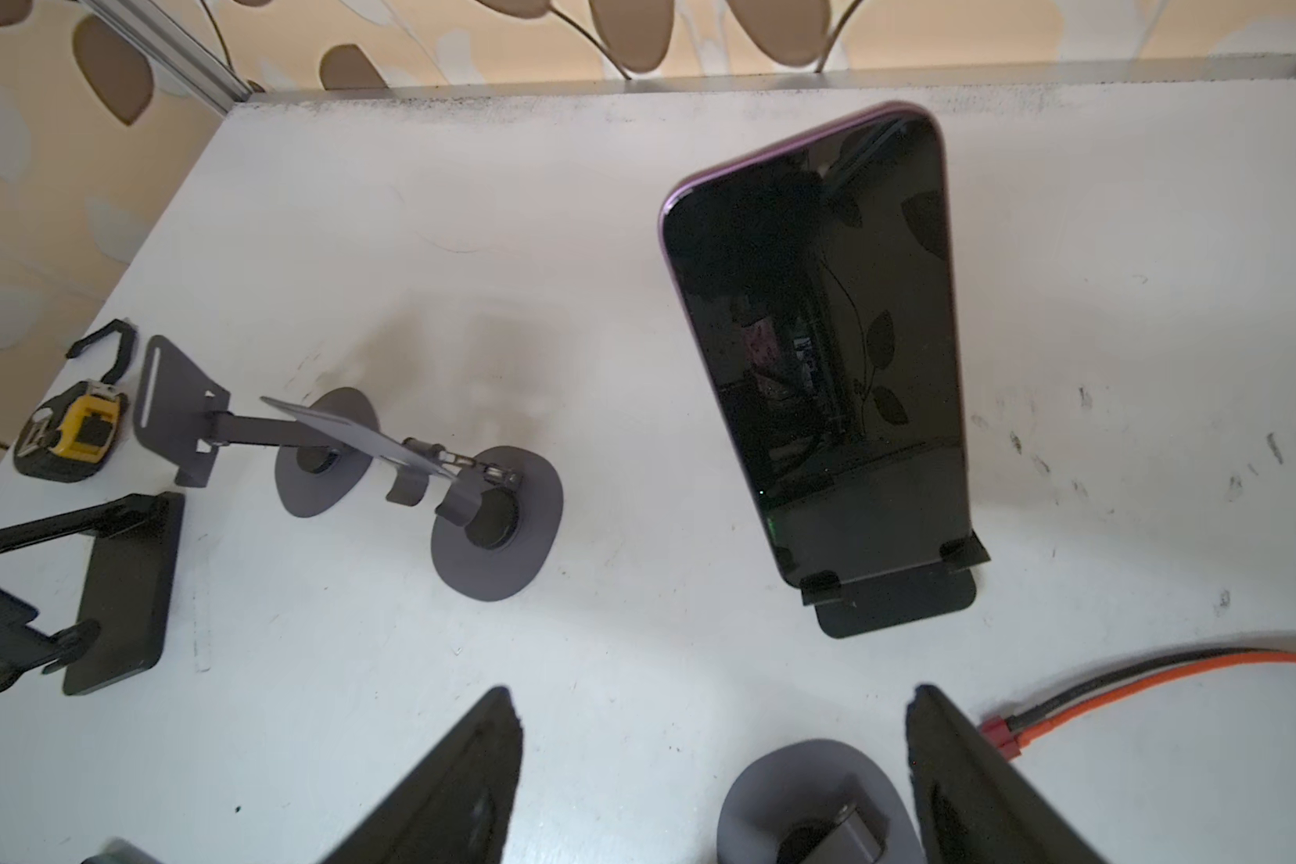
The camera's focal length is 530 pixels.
If the phone were picked up and set down at the black stand at pixel (x=108, y=648), it would have traveled across the image to the left.
the black stand at pixel (x=108, y=648) is the destination; in depth from the camera, the phone goes farther
The black stand at pixel (x=108, y=648) is the target; the vertical direction the phone needs to travel in the image is down.
